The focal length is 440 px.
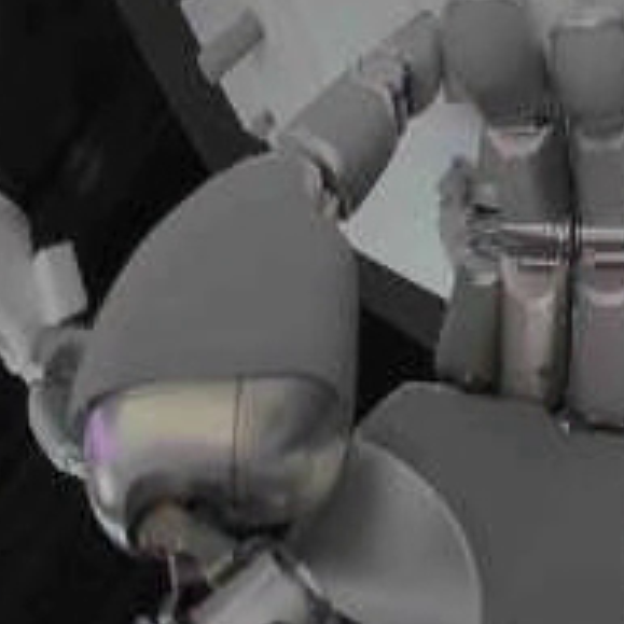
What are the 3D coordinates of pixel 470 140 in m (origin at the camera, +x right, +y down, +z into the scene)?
(0.067, -0.057, 0.172)

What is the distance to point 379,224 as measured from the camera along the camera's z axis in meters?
0.312

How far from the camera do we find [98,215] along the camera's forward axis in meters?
1.142

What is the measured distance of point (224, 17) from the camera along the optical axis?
24.8cm

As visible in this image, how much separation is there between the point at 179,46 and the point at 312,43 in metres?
0.271

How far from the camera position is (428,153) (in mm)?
202

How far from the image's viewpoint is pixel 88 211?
111.5cm

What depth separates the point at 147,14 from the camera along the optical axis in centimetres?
44.2

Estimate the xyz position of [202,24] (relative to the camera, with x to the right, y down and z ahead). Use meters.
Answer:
(-0.085, -0.156, 0.281)

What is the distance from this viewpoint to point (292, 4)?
0.193 metres

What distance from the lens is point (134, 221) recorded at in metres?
1.222

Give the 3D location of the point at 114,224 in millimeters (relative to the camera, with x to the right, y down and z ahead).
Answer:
(-559, -163, 1193)

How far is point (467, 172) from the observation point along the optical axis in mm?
179
